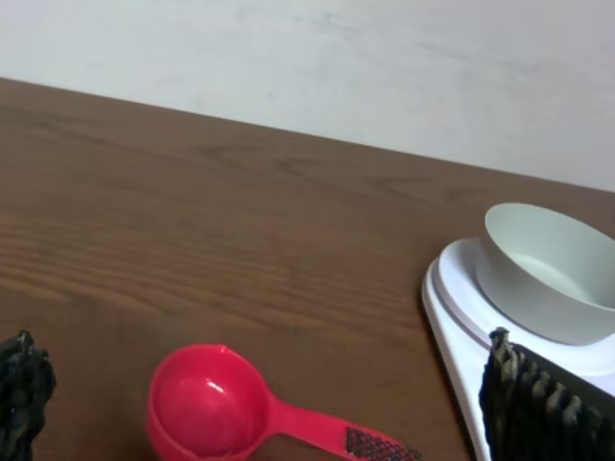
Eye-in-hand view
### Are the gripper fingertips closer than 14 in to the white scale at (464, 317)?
Yes.

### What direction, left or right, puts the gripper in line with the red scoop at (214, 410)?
Left.

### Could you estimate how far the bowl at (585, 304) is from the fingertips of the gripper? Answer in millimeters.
About 265 mm.

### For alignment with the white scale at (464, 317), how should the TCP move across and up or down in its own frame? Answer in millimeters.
Right: 134 mm / down: 138 mm.

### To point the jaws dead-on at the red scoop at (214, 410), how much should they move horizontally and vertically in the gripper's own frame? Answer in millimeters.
Left: 30 mm / down: 139 mm.

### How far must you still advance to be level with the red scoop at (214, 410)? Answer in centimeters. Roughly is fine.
About 11 cm.

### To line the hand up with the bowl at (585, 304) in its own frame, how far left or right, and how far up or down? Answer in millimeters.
Right: 190 mm / down: 104 mm.

